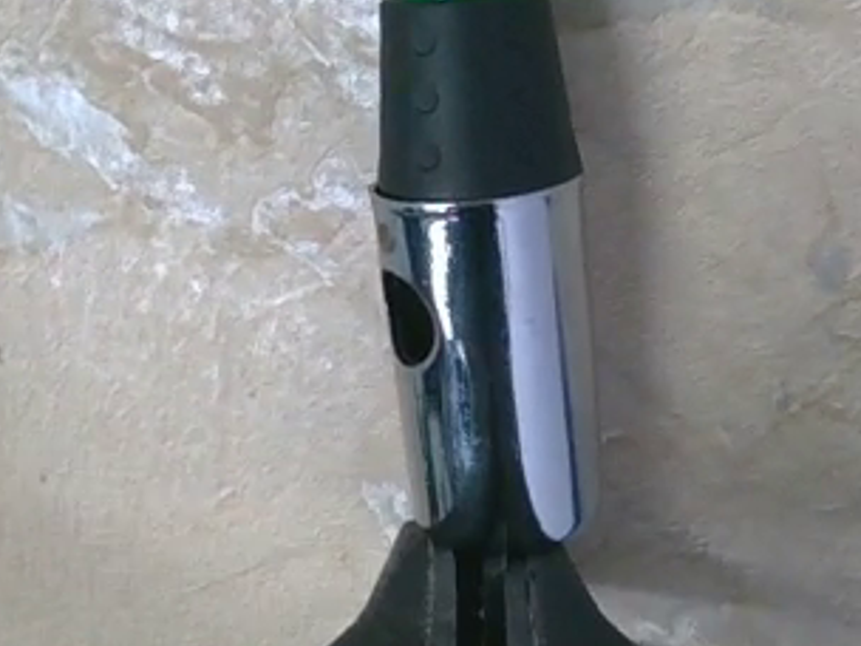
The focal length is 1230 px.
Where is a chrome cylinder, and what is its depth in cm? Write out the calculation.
Pixel: (485, 290)
Endpoints: (477, 202), (506, 544)
Size in the image = sqrt((506 - 477)^2 + (544 - 202)^2) = 343 px
True size ≈ 3.5 cm
Distance = focal length * true size / size in the image = 1230 * 3.5 / 343 = 12.6 cm
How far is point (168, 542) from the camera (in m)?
0.165
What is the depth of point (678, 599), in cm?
15.2
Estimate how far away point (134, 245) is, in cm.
15.2
